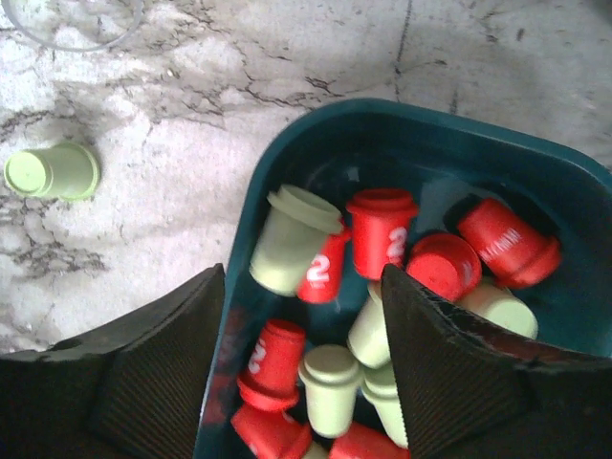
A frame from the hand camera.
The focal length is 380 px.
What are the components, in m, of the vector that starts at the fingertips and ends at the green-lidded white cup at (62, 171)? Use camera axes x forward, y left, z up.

0.061, 0.133, 0.052

